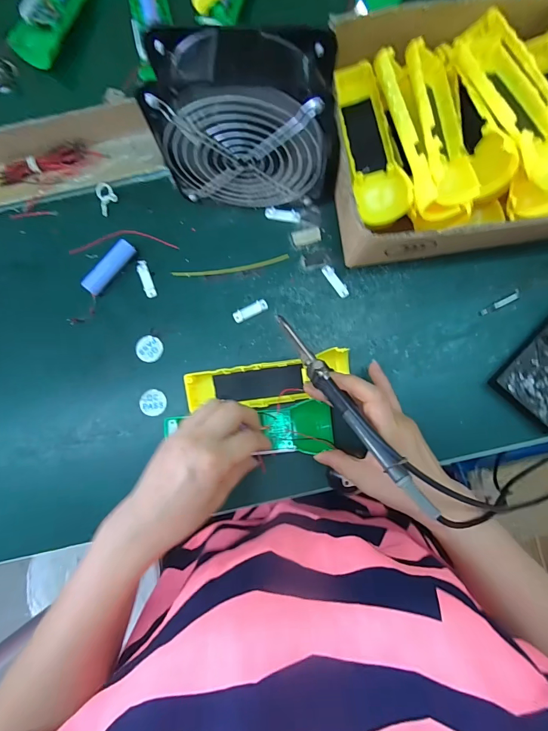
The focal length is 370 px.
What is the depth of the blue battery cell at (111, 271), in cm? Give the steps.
Edges: (130, 243), (87, 291)
Actual span ≈ 6.9 cm
Span in the image = √((130 - 87)² + (291 - 243)²) = 64 px
Distance = focal length × actual span / span in the image = 370 × 6.9 / 64 = 39.9 cm
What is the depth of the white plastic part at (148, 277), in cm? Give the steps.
Edges: (139, 260), (152, 298)
Actual span ≈ 4.4 cm
Span in the image = √((152 - 139)² + (298 - 260)²) = 40 px
Distance = focal length × actual span / span in the image = 370 × 4.4 / 40 = 40.7 cm
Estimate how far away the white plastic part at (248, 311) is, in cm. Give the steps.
Edges: (233, 319), (267, 303)
Actual span ≈ 4.0 cm
Span in the image = √((267 - 233)² + (319 - 303)²) = 38 px
Distance = focal length × actual span / span in the image = 370 × 4.0 / 38 = 38.9 cm
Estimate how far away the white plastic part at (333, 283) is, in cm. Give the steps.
Edges: (324, 265), (347, 297)
Actual span ≈ 4.1 cm
Span in the image = √((347 - 324)² + (297 - 265)²) = 39 px
Distance = focal length × actual span / span in the image = 370 × 4.1 / 39 = 38.9 cm
